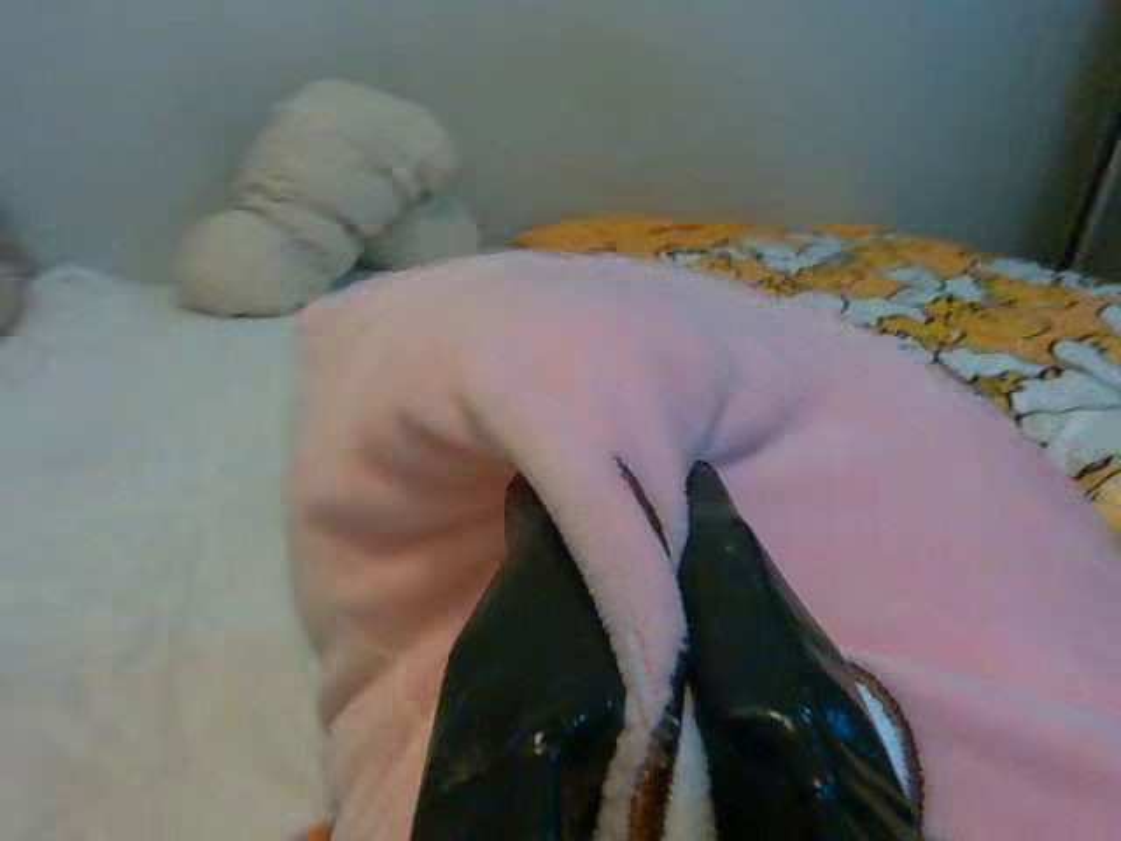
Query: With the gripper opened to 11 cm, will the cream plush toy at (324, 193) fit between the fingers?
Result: No.
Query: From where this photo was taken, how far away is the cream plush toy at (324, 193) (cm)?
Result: Approx. 94.3 cm.
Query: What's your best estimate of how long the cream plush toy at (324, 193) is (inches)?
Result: Approx. 15.0 in.
